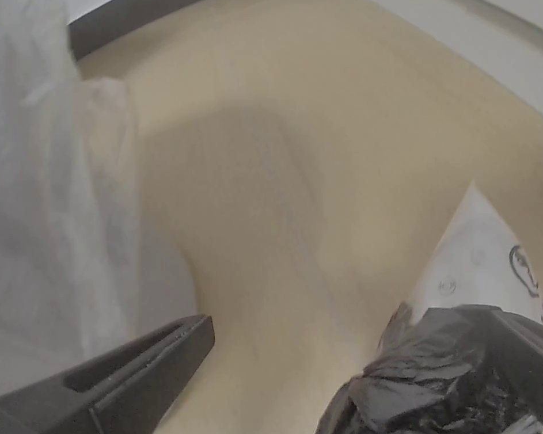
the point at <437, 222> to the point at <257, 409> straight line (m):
0.173
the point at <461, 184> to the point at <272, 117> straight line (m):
0.199
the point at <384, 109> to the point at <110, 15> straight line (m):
0.723
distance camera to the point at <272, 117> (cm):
30.5
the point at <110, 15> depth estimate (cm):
60.6
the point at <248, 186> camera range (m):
0.266
